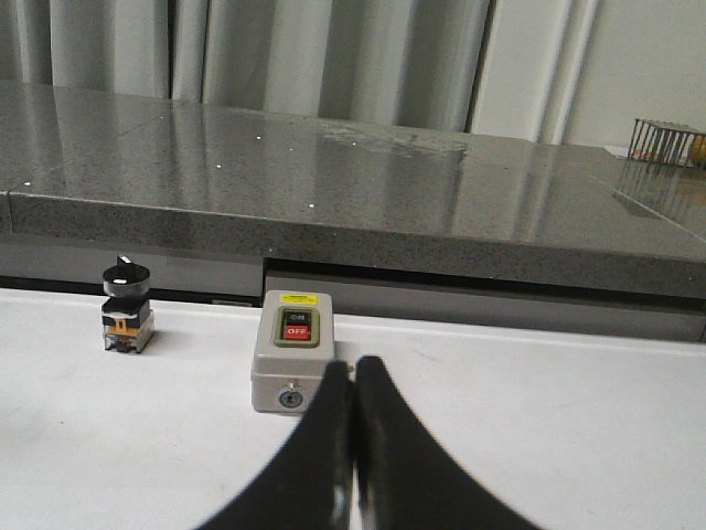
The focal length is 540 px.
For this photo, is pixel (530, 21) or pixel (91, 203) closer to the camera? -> pixel (91, 203)
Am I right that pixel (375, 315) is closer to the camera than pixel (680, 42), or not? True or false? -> true
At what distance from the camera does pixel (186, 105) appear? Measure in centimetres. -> 102.2 cm
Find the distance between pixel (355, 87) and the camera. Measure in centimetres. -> 113.0 cm
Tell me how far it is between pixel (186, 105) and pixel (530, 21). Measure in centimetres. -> 67.1 cm
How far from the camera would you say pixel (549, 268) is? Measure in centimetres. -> 52.6 cm
